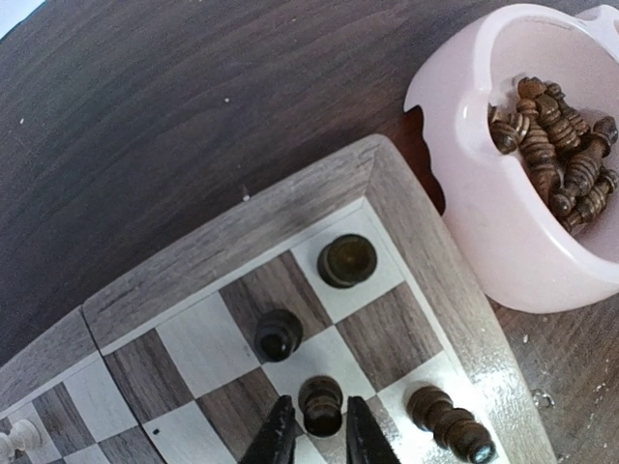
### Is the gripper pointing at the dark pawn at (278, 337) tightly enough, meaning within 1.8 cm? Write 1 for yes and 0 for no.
0

